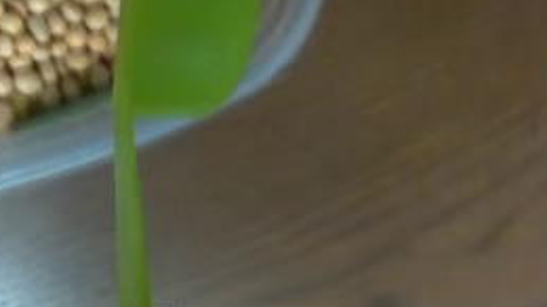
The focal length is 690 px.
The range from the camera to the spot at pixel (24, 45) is 7.1 inches.
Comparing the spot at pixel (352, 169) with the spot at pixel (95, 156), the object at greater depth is the spot at pixel (352, 169).
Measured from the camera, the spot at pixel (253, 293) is 11.3 inches away.
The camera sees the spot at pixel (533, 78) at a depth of 12.3 inches.
